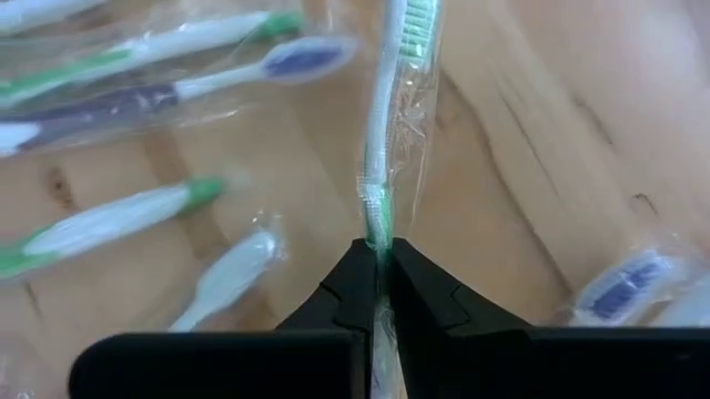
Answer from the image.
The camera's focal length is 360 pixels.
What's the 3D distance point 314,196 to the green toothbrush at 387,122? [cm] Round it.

About 4 cm.

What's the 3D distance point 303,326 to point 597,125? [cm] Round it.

About 13 cm.

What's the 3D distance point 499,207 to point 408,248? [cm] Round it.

About 5 cm.

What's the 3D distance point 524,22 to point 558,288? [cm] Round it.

About 10 cm.

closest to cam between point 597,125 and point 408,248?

Point 408,248.

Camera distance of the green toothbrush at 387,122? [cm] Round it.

About 12 cm.

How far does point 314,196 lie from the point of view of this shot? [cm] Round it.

About 13 cm.

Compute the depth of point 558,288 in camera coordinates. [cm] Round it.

About 13 cm.

